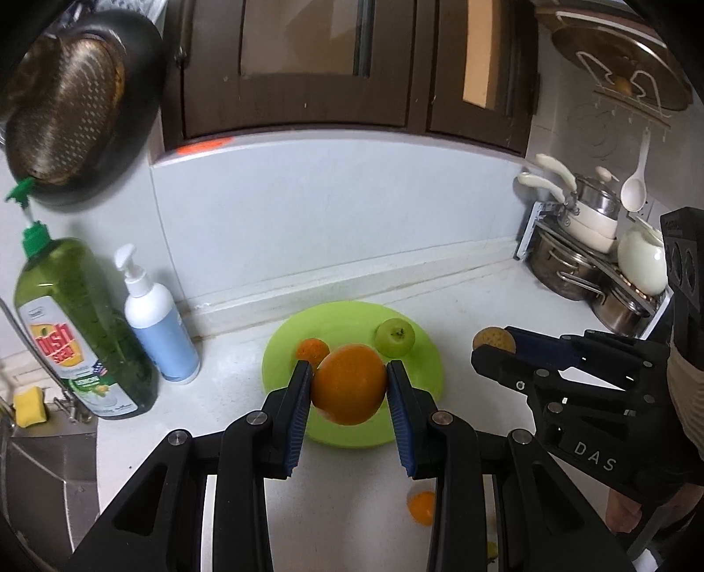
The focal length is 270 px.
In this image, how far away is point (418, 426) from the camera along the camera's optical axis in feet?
0.236

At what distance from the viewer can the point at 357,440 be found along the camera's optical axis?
0.802 ft

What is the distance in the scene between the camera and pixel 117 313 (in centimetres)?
21.2

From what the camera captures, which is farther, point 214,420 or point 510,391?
point 510,391

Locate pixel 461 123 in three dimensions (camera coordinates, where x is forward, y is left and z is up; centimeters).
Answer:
(40.3, -21.6, 33.4)

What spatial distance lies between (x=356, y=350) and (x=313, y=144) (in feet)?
0.875

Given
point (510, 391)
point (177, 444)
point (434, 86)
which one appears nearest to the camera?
point (177, 444)

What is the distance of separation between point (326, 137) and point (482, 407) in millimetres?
389

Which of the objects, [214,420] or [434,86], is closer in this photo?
[214,420]

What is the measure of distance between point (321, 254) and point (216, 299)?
0.164 meters

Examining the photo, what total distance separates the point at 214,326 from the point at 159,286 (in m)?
0.129

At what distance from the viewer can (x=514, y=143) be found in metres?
0.484

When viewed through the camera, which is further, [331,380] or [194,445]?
[331,380]

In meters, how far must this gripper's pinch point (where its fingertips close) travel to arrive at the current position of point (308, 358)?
0.181

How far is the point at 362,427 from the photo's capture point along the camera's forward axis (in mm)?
261

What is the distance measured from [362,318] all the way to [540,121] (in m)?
0.660

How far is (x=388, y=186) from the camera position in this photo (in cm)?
35.9

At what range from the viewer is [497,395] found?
0.304 metres

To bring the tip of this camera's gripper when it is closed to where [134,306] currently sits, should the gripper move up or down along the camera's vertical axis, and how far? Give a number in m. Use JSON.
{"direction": "up", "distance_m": 0.027}

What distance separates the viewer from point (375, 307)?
399 mm

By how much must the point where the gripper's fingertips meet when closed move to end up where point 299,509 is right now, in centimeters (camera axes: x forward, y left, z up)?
(6.5, 4.7, -16.5)

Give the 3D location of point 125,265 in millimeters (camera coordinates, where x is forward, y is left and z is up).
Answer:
(179, 200, 30)

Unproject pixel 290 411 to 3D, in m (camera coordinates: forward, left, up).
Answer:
(0.080, 0.019, -0.036)

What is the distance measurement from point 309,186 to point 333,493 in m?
0.344

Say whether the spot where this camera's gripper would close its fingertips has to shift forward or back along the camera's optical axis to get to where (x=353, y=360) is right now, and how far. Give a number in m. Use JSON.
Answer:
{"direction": "back", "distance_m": 0.023}

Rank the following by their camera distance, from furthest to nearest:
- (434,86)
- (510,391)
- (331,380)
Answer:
(434,86)
(510,391)
(331,380)

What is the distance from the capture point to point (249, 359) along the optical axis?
1.100 ft
